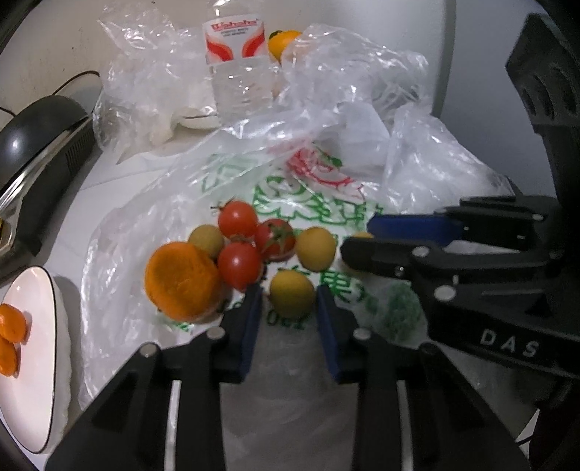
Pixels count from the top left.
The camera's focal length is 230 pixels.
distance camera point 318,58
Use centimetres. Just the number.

14.5

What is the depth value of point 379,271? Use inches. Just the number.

4.0

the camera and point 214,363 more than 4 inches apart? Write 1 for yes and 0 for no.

0

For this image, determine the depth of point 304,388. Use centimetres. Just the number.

9.6

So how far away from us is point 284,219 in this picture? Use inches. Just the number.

6.8

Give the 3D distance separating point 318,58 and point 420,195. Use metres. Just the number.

0.136

